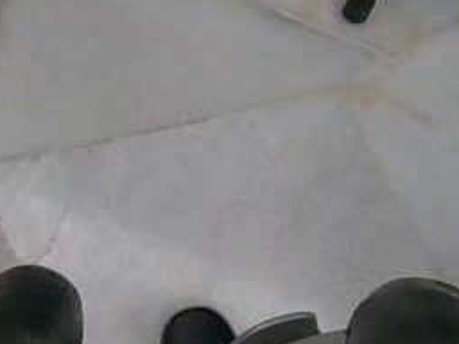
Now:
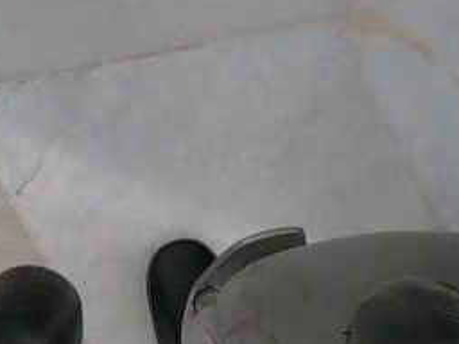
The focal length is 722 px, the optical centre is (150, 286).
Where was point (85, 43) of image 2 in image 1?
[96, 121]
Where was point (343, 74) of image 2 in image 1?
[346, 143]
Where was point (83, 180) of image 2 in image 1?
[96, 251]
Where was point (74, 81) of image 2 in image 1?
[86, 157]
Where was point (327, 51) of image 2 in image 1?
[330, 121]
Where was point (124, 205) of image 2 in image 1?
[137, 275]
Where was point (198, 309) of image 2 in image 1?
out of view
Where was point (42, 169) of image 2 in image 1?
[56, 242]
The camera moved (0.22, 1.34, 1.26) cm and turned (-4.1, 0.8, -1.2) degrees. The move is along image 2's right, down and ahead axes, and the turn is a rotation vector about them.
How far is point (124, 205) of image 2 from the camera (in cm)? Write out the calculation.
Same point in image 1: (137, 275)
Lens distortion: small
Without the rotation = (137, 275) rotated by (4.1, -0.8, 1.2) degrees = (128, 223)
Shift in y = 223 - 205 = 18 px
Pixels from centre = 223 - 286 = -63 px
Depth = (focal length × move down - pixels from centre × move ahead) / shift = (722 × 1.34 - (-63) × 1.26) / 18 = (967.48 - (-79.38)) / 18 = 1046.86 / 18 = 58.2 cm
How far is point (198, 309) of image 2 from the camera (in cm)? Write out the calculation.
Same point in image 1: out of view, so can't triangulate
Depth ≈ 32.4 cm
